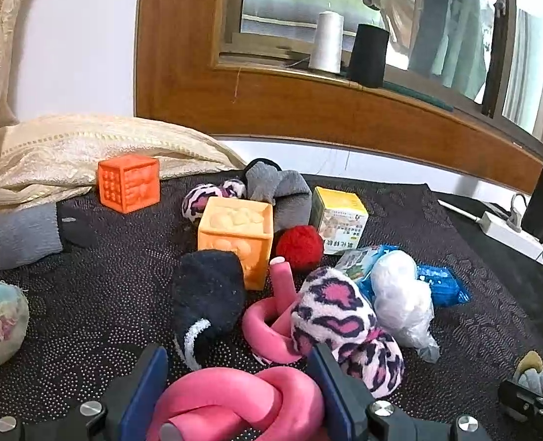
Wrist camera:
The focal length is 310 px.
1. In the actual world, the spot at pixel 422,233 is how far from the spot at pixel 10,329? No need to be exact.
about 45 centimeters
2. ok so the spot at pixel 422,233 and the spot at pixel 12,299, which one is further away from the camera in this shot
the spot at pixel 422,233
3. Please identify which of the spot at pixel 150,114 and the spot at pixel 214,309 is nearest the camera.
the spot at pixel 214,309
4. What's the distance to the spot at pixel 176,108 from the camera position? No need to be exact.
about 41 centimeters
5. Depth reading at the spot at pixel 380,376? No need to be exact.
about 14 centimeters
6. What's the straight distance from the spot at pixel 380,376 over to the spot at pixel 12,299? No need to be exact.
about 23 centimeters
7. distance camera the spot at pixel 10,329
No need to be exact.
about 13 centimeters
8. I need the actual distance from the spot at pixel 214,309 to the spot at pixel 176,108, not the on-screen one. No need to be exact.
about 34 centimeters
